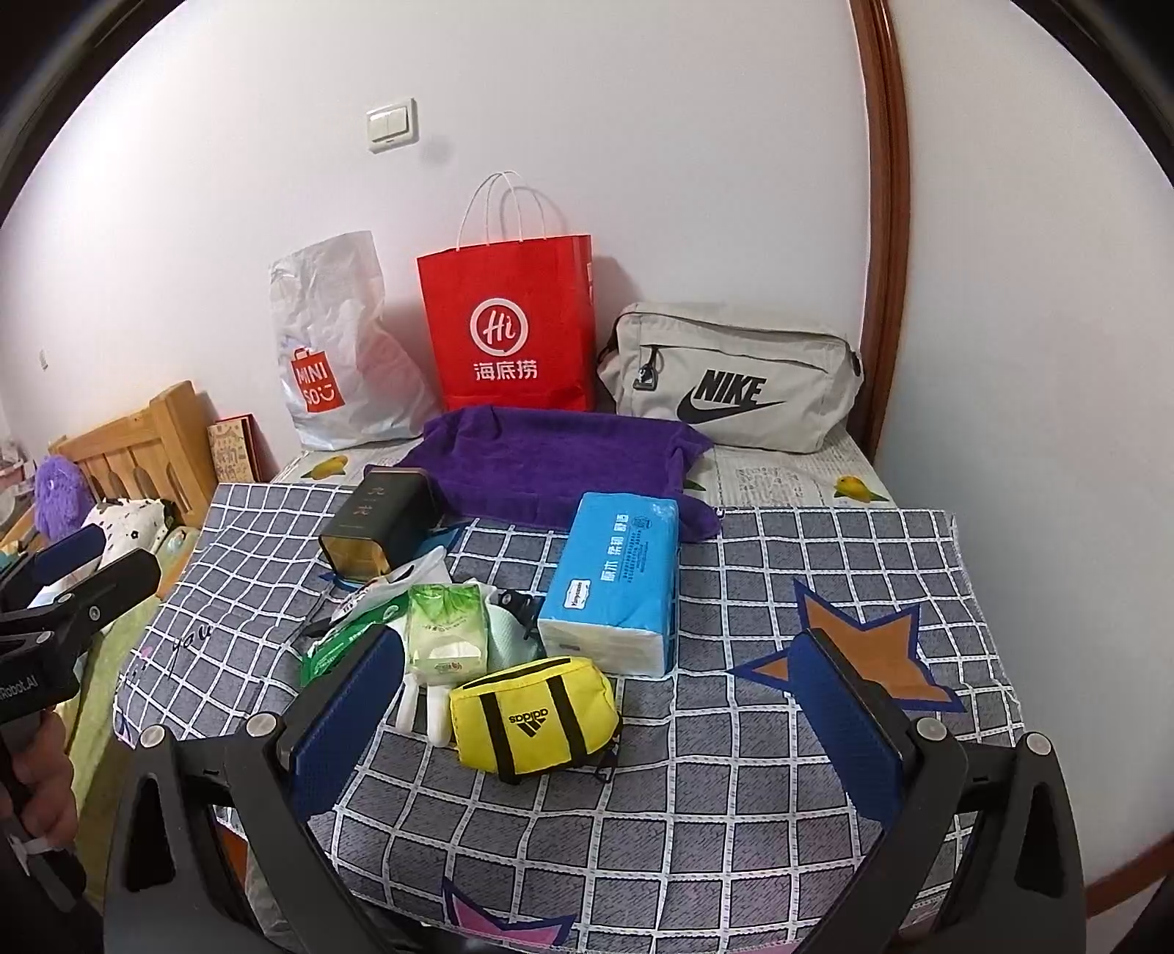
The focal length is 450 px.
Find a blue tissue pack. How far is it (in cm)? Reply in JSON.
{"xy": [609, 604], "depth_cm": 30.6}
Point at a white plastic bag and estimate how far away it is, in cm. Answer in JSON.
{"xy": [352, 389], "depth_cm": 56.4}
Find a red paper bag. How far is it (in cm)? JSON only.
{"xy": [511, 312], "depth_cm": 57.1}
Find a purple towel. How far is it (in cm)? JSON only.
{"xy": [519, 465], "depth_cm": 56.9}
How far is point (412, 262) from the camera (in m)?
0.64
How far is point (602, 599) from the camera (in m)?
0.31
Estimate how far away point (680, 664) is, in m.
0.32
